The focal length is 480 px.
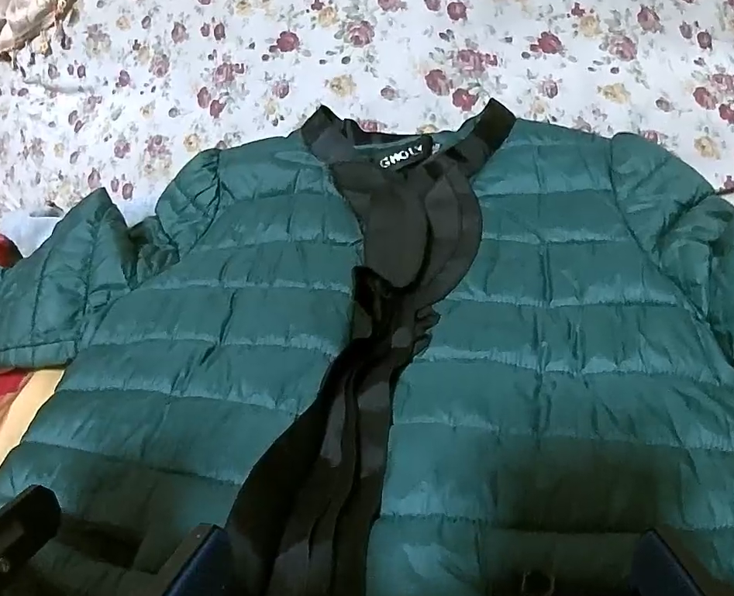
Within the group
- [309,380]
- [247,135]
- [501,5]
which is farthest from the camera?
[247,135]

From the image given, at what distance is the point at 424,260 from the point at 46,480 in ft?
0.902

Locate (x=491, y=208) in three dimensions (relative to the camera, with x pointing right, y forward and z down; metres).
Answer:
(0.088, 0.340, -0.068)

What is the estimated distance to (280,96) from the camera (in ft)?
1.532

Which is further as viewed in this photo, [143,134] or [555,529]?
[143,134]

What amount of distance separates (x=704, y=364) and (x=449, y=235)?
18.3 centimetres

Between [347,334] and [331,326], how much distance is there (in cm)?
1.1

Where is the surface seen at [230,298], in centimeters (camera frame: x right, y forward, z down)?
(-9.5, 32.6, -0.2)

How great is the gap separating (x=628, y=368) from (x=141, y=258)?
0.368 metres

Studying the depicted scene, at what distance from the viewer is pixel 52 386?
33.0 cm

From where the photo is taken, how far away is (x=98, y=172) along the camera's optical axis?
545 millimetres

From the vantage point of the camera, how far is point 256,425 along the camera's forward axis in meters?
0.233

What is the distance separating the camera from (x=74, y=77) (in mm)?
561

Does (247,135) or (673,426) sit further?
(247,135)

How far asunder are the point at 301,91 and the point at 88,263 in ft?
0.860

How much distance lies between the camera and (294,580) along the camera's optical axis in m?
0.165

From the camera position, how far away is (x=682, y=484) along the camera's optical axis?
162 mm

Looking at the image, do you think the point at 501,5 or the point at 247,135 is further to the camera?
the point at 247,135

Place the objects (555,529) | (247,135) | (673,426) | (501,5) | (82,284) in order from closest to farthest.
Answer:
(555,529) → (673,426) → (82,284) → (501,5) → (247,135)

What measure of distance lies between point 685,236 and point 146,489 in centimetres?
34.9

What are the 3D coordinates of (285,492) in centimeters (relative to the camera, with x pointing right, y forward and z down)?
(-3.7, 19.3, 8.2)

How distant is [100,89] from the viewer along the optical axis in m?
0.563

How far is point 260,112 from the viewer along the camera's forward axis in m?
0.476
